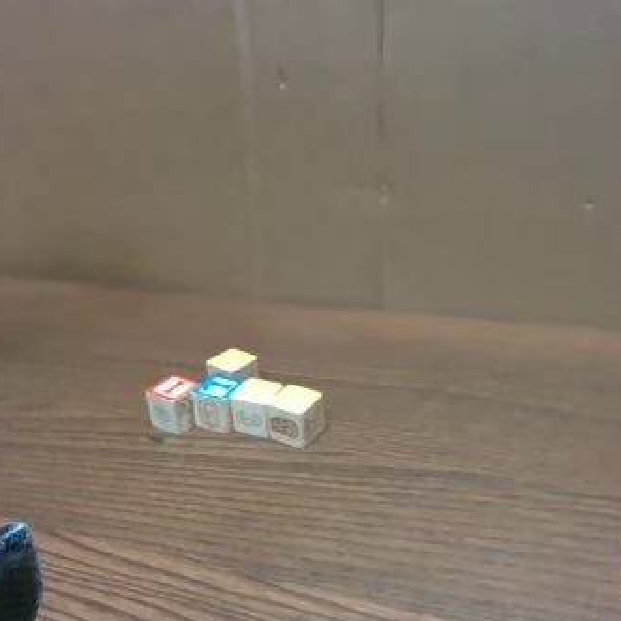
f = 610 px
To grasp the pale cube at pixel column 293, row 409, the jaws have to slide left.
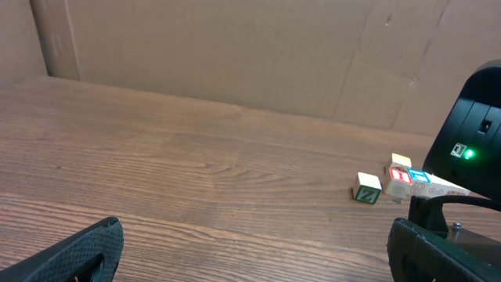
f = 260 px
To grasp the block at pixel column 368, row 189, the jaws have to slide right.
